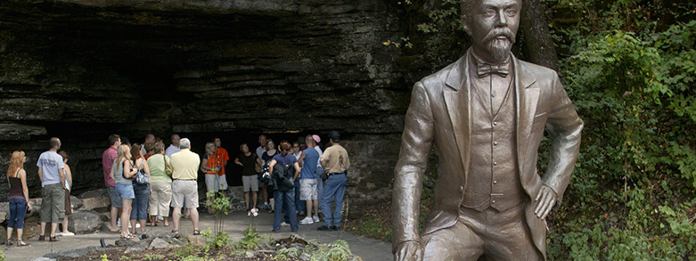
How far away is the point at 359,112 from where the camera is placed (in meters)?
16.3

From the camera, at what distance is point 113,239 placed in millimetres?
11729

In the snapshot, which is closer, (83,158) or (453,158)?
(453,158)

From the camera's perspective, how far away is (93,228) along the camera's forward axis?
12961 mm

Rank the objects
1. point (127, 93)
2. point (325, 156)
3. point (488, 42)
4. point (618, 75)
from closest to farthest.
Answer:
point (488, 42)
point (618, 75)
point (325, 156)
point (127, 93)

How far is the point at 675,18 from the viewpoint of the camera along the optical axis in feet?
29.5

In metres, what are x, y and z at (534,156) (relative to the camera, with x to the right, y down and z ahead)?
(0.93, 0.13, 3.64)

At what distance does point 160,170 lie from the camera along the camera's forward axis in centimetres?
1142

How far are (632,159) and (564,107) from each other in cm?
505

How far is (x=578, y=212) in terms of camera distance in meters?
8.82

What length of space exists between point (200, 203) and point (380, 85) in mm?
5943

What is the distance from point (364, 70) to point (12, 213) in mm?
7846

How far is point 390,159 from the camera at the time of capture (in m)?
16.3

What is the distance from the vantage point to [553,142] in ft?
12.8

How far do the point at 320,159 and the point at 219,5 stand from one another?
3.78m

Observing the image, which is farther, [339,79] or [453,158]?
[339,79]

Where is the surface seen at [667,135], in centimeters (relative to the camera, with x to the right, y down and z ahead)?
(369, 7, 852)

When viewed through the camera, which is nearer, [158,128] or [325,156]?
[325,156]

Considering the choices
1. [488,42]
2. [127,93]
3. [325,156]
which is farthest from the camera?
[127,93]

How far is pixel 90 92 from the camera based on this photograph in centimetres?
1715

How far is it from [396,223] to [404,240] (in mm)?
122

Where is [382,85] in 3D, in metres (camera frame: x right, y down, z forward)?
(0.76, -0.98, 15.81)

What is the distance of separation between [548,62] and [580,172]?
1380 millimetres
